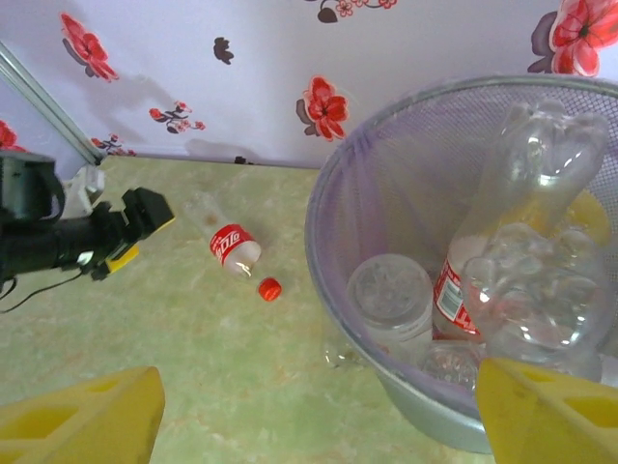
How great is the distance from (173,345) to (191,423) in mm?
116

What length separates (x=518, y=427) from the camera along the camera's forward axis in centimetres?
7.5

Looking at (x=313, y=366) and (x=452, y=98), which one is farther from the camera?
(x=313, y=366)

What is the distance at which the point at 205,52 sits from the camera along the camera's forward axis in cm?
57.2

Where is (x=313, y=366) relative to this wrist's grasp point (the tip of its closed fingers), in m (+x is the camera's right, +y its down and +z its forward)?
(0.000, 0.134, 0.386)

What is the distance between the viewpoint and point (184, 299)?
583mm

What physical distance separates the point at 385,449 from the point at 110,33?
0.711 m

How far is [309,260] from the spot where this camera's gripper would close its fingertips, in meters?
0.148

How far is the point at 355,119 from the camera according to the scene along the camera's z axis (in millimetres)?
588

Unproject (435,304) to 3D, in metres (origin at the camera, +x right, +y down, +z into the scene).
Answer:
(0.102, 0.058, 0.307)

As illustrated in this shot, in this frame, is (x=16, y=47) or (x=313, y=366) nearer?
(x=313, y=366)

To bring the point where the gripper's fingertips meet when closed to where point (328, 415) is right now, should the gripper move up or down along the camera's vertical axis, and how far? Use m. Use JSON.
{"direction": "down", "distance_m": 0.179}

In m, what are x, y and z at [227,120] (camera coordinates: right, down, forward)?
(-0.152, -0.202, 0.676)

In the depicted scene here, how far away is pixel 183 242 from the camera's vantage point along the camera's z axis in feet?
2.141

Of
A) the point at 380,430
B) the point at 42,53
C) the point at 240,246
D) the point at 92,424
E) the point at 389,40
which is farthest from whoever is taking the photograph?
the point at 42,53

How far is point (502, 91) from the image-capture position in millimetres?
298

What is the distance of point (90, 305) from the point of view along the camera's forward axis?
0.619m

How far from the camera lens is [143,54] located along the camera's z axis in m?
0.611

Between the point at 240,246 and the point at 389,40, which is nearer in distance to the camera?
the point at 389,40

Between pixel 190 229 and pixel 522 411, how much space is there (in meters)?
0.647

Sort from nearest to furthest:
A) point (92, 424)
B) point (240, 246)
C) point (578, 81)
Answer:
1. point (92, 424)
2. point (578, 81)
3. point (240, 246)

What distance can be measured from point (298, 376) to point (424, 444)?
163mm

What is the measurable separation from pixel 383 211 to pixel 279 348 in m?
0.263

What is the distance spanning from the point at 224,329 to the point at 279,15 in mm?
433

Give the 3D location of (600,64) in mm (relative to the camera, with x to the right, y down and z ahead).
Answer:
(327, -191, 422)

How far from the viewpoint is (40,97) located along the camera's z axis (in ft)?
2.505

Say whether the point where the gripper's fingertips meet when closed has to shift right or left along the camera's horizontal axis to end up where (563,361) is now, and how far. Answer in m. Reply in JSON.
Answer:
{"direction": "right", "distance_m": 0.128}
